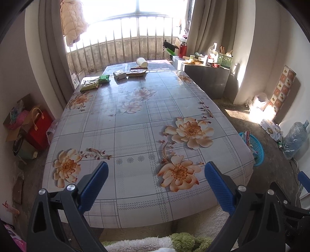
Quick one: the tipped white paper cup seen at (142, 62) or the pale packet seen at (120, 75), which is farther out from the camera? The tipped white paper cup.
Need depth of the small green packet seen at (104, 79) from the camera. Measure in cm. 50.1 centimeters.
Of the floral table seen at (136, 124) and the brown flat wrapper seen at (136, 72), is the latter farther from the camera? Yes.
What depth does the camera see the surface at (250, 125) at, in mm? 955 millimeters.
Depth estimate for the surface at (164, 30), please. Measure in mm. 1514 millimeters.
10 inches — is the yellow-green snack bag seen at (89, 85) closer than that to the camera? No.
